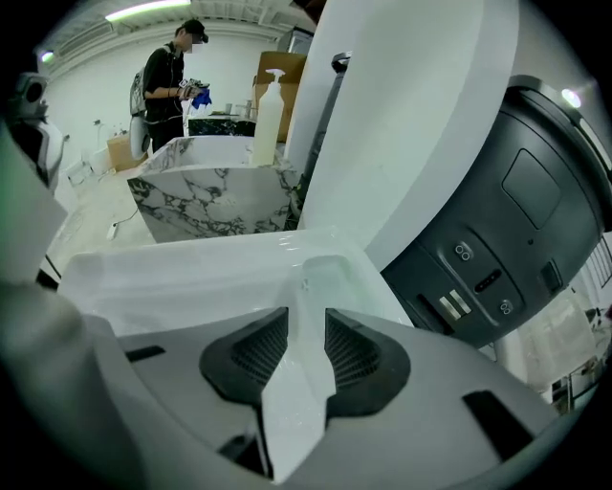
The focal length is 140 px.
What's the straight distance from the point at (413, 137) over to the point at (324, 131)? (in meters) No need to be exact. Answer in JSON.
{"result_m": 0.72}
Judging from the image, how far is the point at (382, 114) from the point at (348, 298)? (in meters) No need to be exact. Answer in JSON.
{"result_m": 0.25}
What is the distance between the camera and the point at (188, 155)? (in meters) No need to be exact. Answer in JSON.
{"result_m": 0.52}
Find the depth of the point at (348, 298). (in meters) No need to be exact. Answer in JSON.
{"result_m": 0.18}
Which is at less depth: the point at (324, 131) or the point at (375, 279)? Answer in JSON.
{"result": "point at (375, 279)"}
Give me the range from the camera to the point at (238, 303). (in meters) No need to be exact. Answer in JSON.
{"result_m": 0.15}
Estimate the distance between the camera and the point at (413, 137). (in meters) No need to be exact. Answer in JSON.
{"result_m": 0.12}
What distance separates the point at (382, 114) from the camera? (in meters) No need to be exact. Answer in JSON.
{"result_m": 0.14}
